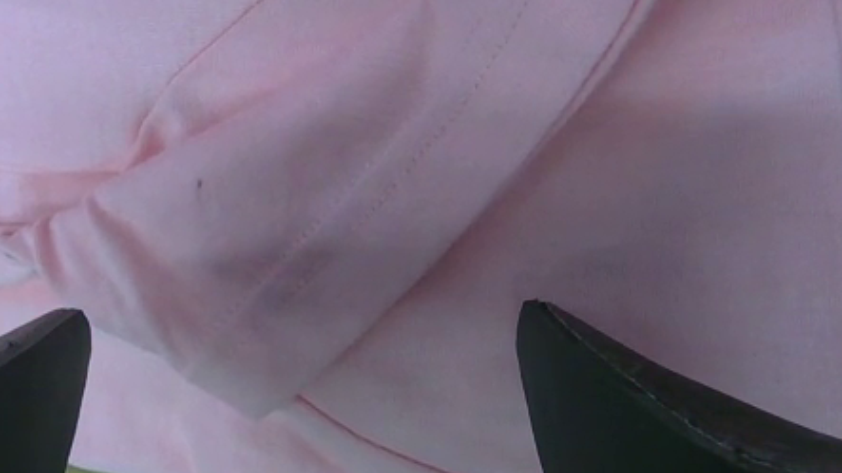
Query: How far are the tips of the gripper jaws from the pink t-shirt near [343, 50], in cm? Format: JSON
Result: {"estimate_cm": 5.8}
